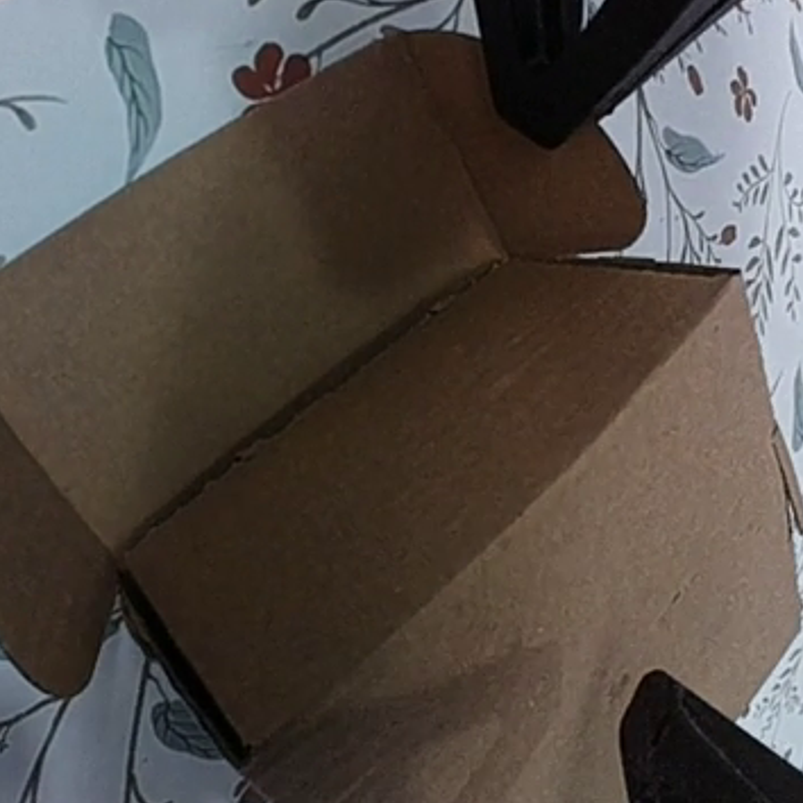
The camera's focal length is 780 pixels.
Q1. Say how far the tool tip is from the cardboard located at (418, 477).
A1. about 4.2 cm

